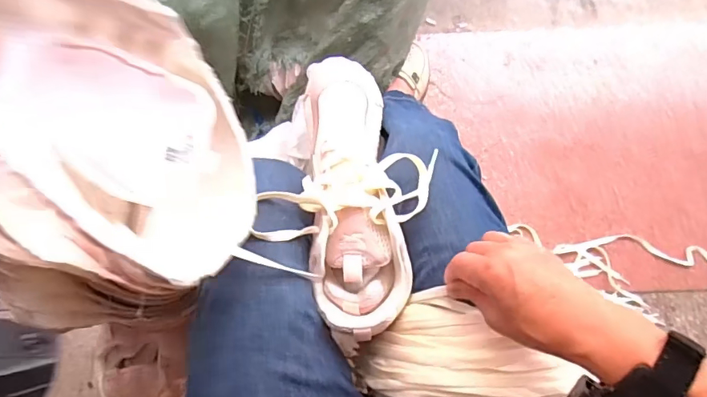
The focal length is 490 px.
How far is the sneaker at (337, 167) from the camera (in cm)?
45.3
